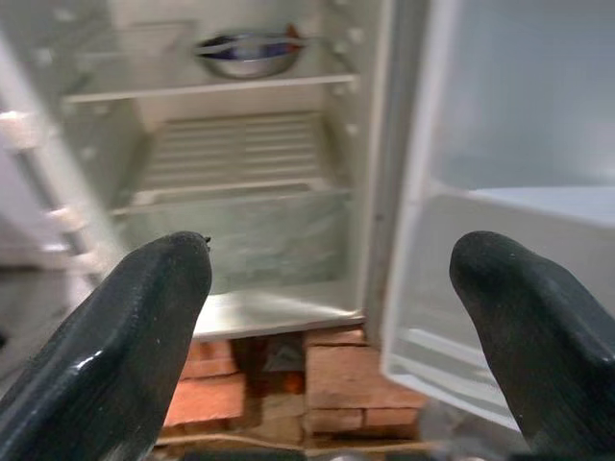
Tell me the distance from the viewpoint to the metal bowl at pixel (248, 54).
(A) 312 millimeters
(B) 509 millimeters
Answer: (B) 509 millimeters
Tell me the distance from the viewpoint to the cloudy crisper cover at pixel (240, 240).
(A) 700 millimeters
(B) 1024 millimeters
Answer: (A) 700 millimeters
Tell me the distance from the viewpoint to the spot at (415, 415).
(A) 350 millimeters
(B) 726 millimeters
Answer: (B) 726 millimeters
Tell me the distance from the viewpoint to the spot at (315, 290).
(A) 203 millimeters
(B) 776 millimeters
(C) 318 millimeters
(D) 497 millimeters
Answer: (B) 776 millimeters
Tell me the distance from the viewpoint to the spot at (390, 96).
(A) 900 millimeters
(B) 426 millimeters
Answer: (B) 426 millimeters
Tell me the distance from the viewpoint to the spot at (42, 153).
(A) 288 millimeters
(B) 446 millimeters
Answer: (B) 446 millimeters
